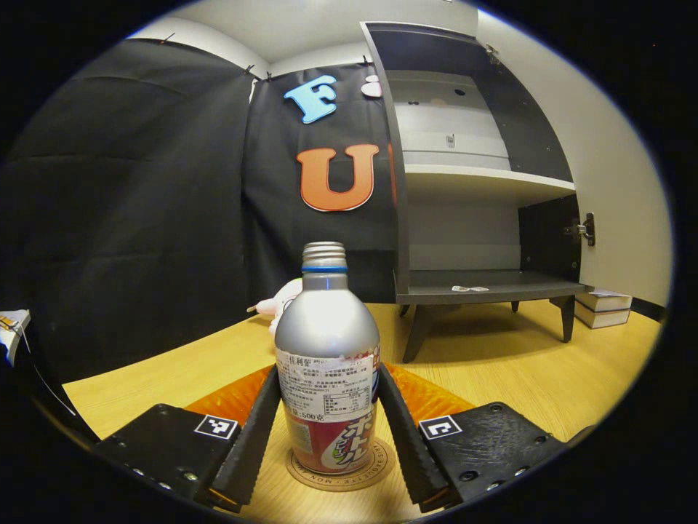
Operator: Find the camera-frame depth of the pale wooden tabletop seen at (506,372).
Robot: 26.1 centimetres
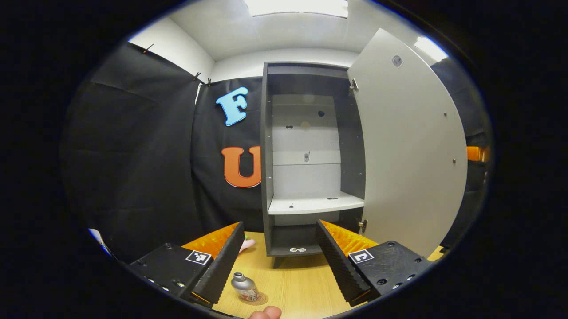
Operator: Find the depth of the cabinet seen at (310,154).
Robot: 67.3 centimetres
